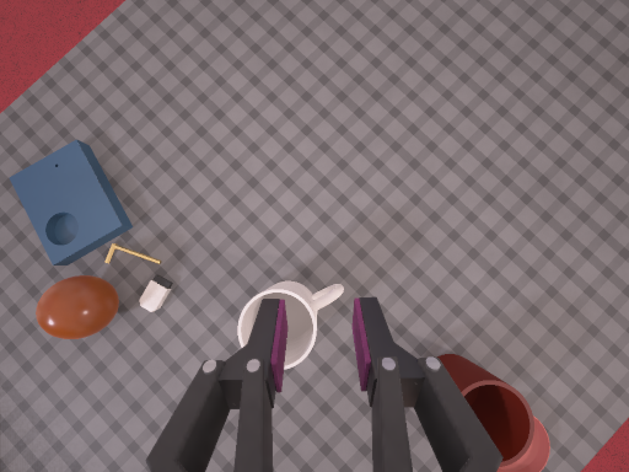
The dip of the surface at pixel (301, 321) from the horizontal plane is 0°.
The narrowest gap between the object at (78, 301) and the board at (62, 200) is 3 cm.
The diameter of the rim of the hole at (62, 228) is 4 cm.
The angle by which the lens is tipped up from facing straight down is 5°.
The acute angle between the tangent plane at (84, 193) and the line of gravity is 90°.
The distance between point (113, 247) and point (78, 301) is 8 cm.
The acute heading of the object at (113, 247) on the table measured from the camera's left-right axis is 19°.
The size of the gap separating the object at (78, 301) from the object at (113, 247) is 2 cm.
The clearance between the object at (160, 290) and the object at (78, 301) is 2 cm.
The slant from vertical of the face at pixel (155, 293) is 89°.
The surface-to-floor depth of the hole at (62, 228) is 1 cm.
